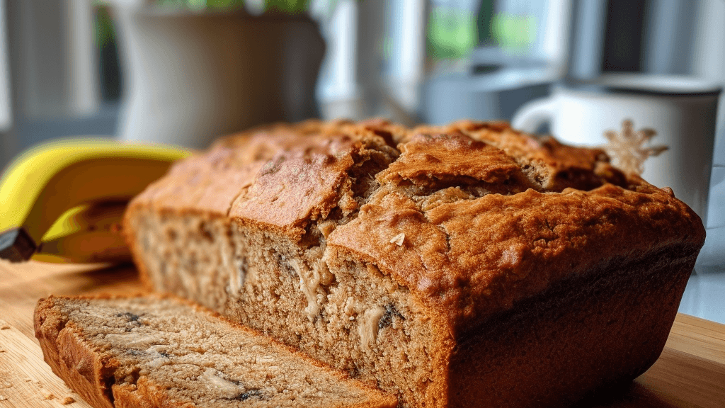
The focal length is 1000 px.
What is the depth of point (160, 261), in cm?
53.3
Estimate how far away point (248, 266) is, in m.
0.467
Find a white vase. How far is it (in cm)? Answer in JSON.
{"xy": [212, 73], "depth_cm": 73.5}
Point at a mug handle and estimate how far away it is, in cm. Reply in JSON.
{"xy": [534, 115], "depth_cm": 60.0}
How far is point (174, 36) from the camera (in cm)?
72.3
